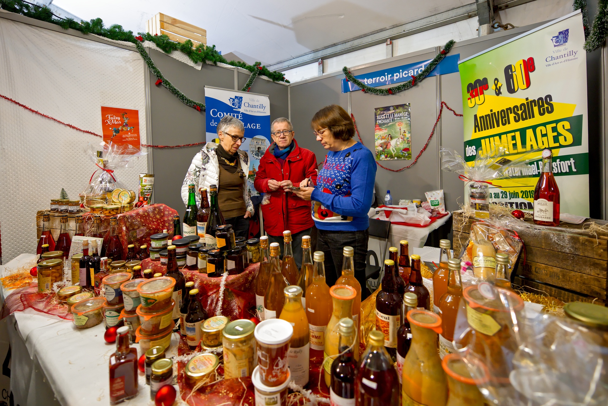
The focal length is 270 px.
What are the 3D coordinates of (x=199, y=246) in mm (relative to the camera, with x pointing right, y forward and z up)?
(-476, 1246, -200)

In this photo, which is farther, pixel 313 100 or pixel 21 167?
pixel 313 100

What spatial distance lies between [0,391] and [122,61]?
9.74 feet

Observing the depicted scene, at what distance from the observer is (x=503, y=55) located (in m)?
2.45

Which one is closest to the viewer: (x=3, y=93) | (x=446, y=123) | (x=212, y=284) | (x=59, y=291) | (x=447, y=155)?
(x=212, y=284)

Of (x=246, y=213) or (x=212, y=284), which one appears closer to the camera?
(x=212, y=284)

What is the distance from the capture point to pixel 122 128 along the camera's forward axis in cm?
298

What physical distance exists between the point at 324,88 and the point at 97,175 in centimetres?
329

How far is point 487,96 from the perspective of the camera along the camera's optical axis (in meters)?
2.60

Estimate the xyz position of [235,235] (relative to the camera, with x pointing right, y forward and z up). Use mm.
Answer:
(-603, 2414, -287)

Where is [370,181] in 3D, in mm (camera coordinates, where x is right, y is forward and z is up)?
(439, 1789, 142)

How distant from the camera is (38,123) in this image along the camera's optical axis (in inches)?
97.6

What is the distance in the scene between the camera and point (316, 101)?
4.36 metres

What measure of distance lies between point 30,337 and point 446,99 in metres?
4.05

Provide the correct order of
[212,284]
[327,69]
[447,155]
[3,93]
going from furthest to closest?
[327,69] > [3,93] > [447,155] > [212,284]

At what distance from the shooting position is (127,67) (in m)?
2.99

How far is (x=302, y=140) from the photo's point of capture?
15.2 feet

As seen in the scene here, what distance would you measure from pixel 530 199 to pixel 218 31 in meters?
4.83

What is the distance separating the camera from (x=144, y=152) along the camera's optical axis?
2768mm

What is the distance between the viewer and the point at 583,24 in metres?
2.14

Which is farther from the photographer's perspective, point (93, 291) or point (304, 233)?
point (304, 233)

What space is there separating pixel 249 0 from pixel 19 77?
2.67 meters

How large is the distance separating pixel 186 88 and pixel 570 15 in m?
3.68
